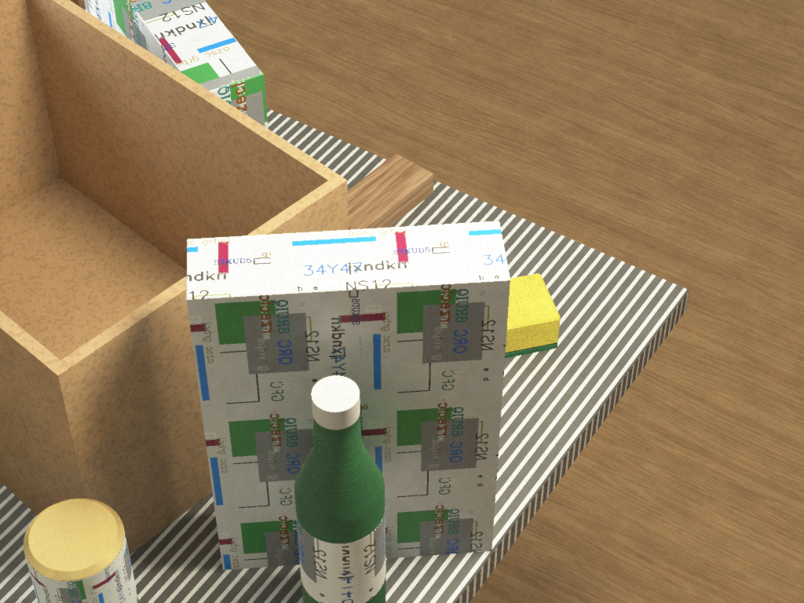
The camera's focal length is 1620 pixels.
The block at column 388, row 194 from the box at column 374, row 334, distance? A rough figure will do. roughly 44 centimetres
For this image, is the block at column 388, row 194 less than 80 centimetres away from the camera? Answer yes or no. no
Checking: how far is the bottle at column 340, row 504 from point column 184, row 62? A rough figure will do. roughly 42 centimetres
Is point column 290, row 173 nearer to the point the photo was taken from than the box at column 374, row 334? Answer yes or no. no
